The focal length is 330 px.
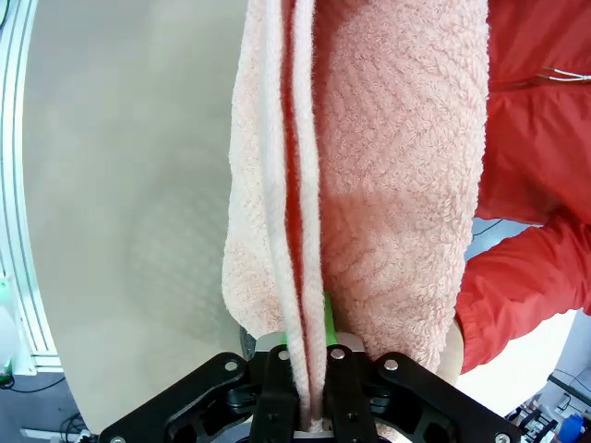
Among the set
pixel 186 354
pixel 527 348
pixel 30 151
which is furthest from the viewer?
pixel 527 348

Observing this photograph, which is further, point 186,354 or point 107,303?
point 186,354

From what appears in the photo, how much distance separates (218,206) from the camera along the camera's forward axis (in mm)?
492

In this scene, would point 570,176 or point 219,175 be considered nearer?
point 570,176

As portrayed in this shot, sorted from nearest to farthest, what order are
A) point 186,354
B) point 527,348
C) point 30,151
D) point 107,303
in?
point 30,151, point 107,303, point 186,354, point 527,348

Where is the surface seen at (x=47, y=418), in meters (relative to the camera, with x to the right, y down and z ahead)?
(-1.403, 1.073, 1.269)

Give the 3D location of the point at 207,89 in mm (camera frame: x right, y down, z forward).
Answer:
(-130, -203, 446)

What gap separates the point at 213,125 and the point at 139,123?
0.358 feet

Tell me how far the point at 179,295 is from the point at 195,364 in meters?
0.14

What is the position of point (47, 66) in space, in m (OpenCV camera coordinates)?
(-0.364, -0.236, 0.348)

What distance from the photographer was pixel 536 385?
1198 millimetres

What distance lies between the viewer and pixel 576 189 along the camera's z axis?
0.29m

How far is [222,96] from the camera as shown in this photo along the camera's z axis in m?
0.46

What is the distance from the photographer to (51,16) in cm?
32.5

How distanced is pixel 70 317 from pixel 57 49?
1.373ft

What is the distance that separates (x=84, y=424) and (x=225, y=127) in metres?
1.82

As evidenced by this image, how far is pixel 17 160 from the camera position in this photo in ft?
1.53

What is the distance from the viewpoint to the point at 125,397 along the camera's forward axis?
1.650ft

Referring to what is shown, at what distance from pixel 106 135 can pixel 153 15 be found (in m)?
0.19

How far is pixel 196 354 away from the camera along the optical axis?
1.754 feet

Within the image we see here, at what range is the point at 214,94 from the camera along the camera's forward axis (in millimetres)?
451

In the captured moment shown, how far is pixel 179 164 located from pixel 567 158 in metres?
0.51

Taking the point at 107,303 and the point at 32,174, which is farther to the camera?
the point at 107,303
